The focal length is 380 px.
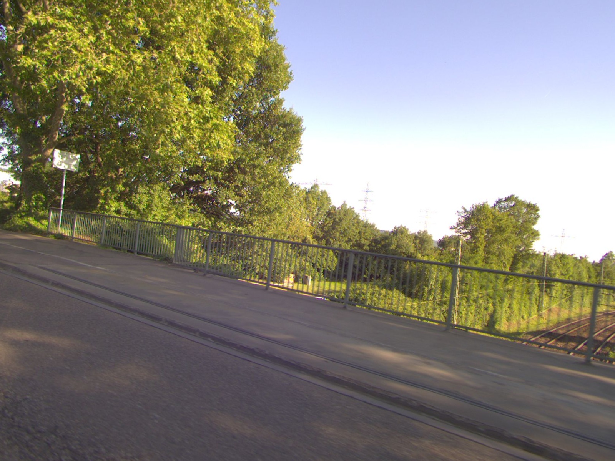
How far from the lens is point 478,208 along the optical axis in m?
52.6

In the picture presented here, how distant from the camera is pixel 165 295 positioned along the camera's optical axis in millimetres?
7342

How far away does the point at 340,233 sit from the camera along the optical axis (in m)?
64.1

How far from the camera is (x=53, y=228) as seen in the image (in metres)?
16.7

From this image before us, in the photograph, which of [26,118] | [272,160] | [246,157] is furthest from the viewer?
[272,160]

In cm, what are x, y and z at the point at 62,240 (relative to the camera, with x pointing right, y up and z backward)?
(-1006, -40, -1548)

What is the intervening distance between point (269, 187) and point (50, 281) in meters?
18.7

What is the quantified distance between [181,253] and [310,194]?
50725mm

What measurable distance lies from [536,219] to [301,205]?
120ft

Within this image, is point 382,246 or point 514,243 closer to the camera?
point 514,243

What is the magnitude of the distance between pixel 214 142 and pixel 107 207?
6.11m

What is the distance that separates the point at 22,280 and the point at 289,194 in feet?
79.7

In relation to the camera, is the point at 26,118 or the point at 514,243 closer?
the point at 26,118

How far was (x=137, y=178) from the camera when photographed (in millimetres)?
19850

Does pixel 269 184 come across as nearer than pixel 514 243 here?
Yes

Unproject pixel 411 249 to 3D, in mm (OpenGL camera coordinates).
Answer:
(21693, -3876, -79200)

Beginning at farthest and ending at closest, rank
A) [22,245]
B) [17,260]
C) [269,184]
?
[269,184] > [22,245] > [17,260]

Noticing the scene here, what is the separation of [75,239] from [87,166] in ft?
40.2

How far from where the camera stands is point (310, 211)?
6126cm

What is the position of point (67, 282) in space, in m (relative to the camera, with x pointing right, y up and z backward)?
(-4.73, -1.00, -7.44)

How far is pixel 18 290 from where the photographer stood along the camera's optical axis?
265 inches

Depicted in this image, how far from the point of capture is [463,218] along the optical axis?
54.0m

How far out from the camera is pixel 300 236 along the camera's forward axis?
5501cm
